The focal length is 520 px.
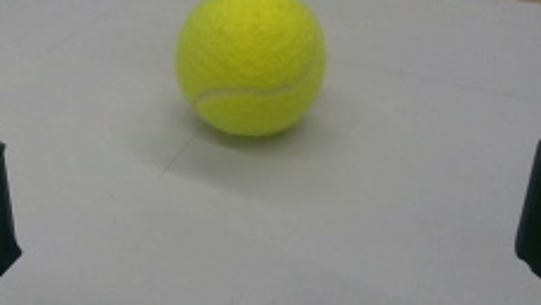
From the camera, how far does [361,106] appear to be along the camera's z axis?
10.67 inches

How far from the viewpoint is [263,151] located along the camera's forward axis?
235 millimetres

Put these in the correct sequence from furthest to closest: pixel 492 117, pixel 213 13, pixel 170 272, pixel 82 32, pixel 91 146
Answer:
pixel 82 32, pixel 492 117, pixel 91 146, pixel 213 13, pixel 170 272

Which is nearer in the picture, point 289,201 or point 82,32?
point 289,201

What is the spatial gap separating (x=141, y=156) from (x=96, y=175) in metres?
0.022

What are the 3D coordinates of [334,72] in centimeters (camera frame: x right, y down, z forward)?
(3.6, -4.5, 29.8)

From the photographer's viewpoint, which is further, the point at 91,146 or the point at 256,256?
the point at 91,146

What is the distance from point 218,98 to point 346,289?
0.089 meters

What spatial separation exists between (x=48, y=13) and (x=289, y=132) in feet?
0.667

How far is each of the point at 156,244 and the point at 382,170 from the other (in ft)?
0.341

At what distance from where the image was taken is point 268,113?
0.706 ft

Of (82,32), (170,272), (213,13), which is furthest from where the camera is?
(82,32)

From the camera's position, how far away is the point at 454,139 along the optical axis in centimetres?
25.4

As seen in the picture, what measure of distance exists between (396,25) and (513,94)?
95 mm

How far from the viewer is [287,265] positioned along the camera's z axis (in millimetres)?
184

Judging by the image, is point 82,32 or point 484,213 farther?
point 82,32

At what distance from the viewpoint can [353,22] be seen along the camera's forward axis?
353 mm

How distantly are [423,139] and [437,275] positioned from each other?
0.271ft

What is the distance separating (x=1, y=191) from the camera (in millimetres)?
79

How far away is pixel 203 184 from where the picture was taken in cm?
21.4

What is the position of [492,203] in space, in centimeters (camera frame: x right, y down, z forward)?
(8.9, 2.1, 21.9)

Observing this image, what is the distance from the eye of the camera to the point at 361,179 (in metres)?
0.225

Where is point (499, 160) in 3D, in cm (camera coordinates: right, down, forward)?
(10.2, 0.4, 24.3)
